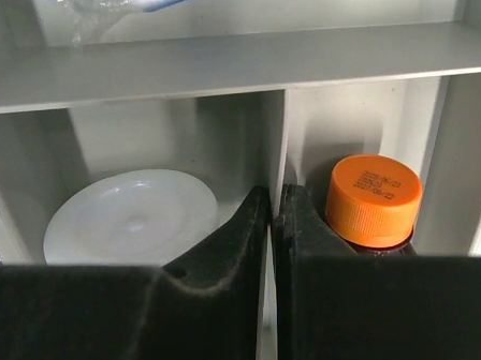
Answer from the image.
I need the width of the orange cap @ (375, 192).
(A) 2.8 centimetres (B) 1.4 centimetres (C) 0.4 centimetres (D) 0.7 centimetres
Answer: (A) 2.8 centimetres
